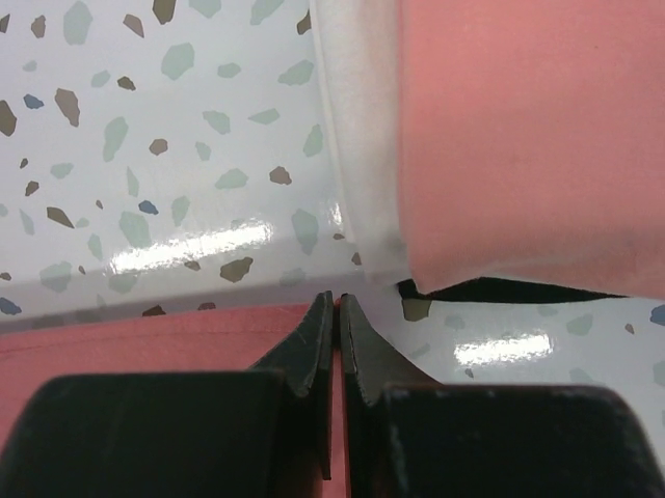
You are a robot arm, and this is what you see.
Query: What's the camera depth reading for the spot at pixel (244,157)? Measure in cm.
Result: ~19.9 centimeters.
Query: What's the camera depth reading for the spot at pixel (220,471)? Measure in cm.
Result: ~2.9 centimeters.
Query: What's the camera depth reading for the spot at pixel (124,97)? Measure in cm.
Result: ~20.4 centimeters.
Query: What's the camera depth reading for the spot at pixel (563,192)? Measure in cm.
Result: ~10.4 centimeters.
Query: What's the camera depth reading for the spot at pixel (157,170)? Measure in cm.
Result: ~20.7 centimeters.
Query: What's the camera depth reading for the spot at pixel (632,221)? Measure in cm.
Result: ~9.9 centimeters.
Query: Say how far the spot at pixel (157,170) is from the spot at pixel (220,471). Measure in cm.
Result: ~20.5 centimeters.
